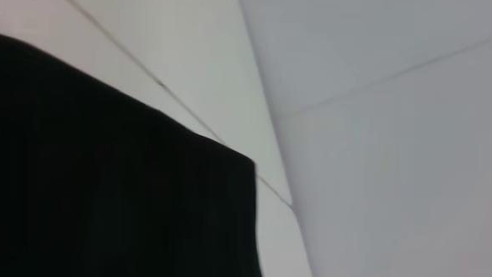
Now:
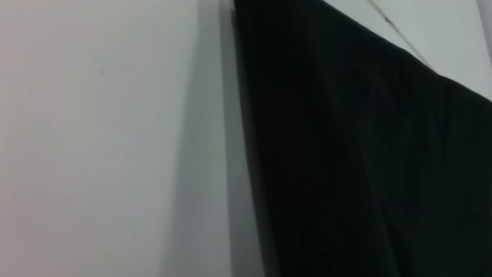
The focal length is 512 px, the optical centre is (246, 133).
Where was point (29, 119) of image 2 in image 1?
out of view
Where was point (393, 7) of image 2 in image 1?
[168, 72]
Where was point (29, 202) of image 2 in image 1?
out of view
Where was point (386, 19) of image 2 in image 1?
[158, 82]
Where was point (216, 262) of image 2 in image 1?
out of view
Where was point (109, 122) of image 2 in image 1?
out of view
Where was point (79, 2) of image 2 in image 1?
out of view
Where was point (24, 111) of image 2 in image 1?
out of view
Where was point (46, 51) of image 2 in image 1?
out of view
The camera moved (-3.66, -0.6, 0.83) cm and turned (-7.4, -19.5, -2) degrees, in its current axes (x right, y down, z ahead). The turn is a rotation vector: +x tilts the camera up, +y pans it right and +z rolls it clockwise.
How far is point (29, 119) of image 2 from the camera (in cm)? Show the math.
Match in image 1: out of view, so can't triangulate
Depth by eye ≈ 14.1 cm
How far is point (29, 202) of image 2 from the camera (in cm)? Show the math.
Match in image 1: out of view, so can't triangulate
Depth by eye ≈ 13.5 cm
